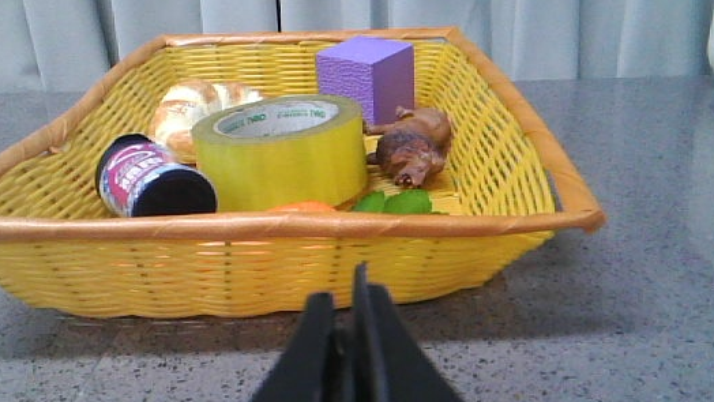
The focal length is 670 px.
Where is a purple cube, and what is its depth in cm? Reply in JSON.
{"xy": [367, 75], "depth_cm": 52.3}
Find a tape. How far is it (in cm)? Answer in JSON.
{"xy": [284, 153], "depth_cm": 38.5}
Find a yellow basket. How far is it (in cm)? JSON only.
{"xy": [247, 256], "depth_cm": 27.3}
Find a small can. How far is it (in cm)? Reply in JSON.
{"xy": [147, 180], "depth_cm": 34.8}
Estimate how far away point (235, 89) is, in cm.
52.8
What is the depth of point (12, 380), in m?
0.28
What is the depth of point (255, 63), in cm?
61.1
